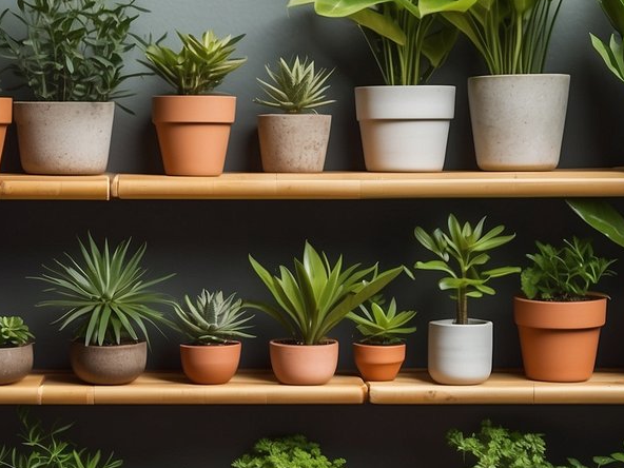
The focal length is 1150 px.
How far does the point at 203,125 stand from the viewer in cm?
212

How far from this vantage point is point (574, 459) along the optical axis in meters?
2.28

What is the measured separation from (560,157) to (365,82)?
421mm

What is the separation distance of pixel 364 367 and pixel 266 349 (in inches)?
9.8

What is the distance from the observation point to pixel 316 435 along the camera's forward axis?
2.32m

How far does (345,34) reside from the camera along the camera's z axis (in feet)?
7.57

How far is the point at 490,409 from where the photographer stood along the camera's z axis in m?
2.33

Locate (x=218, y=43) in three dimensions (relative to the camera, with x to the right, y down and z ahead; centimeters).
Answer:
(-17, -35, 213)

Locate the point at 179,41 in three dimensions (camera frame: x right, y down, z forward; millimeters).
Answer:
(-260, -378, 2284)

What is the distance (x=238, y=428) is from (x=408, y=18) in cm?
87

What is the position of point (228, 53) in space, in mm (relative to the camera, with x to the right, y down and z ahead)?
(-155, -333, 2145)

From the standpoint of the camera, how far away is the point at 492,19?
2176 millimetres

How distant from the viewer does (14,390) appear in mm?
2062

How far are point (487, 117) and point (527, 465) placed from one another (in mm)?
650

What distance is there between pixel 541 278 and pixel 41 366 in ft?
3.28

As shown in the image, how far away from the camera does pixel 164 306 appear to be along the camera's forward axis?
232 centimetres

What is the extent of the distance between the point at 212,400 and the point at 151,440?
28cm

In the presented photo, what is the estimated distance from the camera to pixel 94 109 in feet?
6.90
